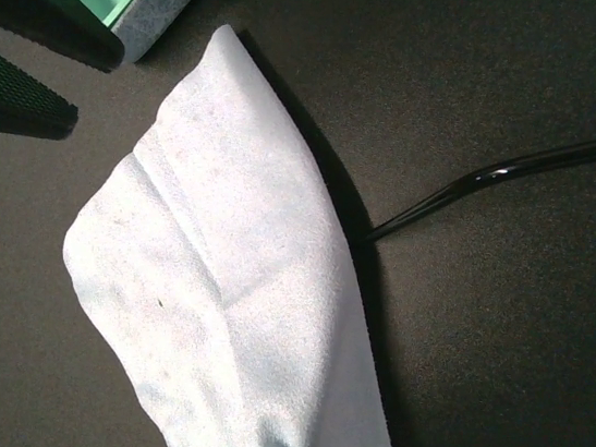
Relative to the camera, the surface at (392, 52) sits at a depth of 0.112 metres.
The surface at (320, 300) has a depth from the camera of 0.111 metres.
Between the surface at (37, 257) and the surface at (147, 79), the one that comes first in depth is the surface at (147, 79).
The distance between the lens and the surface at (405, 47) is 0.111 metres.
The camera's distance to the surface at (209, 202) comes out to 0.130 metres.
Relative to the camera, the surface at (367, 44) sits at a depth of 0.114 metres.
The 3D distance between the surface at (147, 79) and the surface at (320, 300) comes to 0.088 metres.
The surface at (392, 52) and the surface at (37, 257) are 0.143 metres apart.
